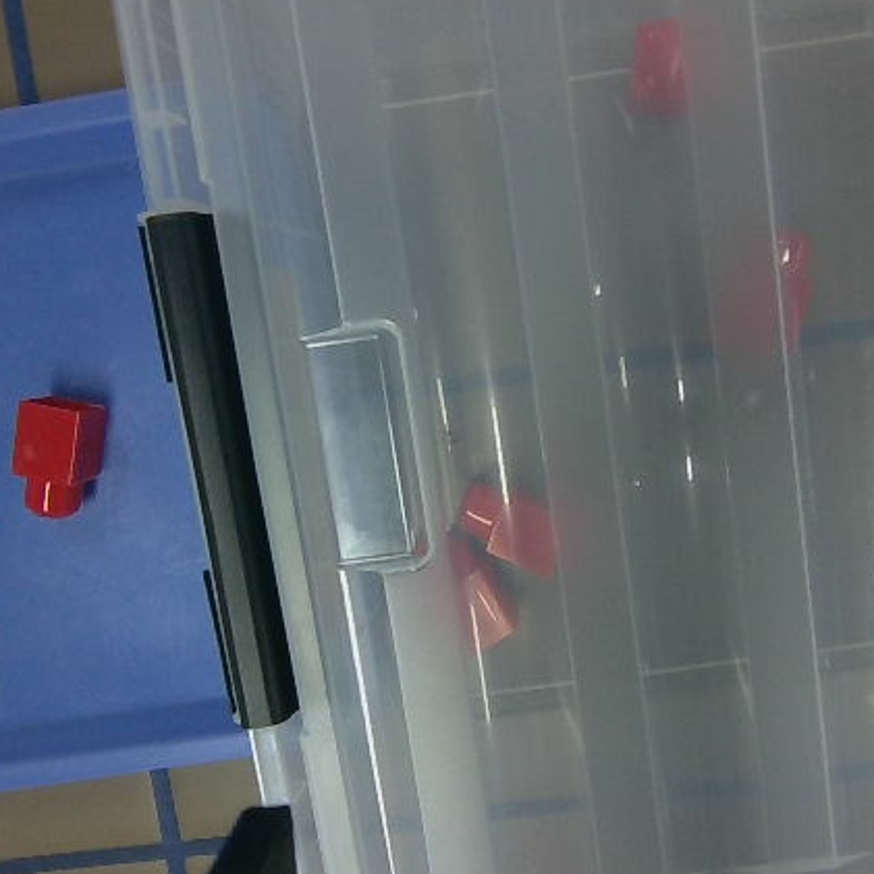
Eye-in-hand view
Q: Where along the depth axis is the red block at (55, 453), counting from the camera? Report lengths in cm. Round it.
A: I'd estimate 47cm.
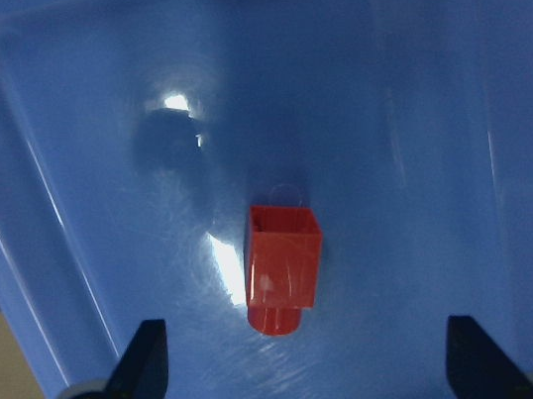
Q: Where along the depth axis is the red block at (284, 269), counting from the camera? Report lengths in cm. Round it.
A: I'd estimate 20cm.
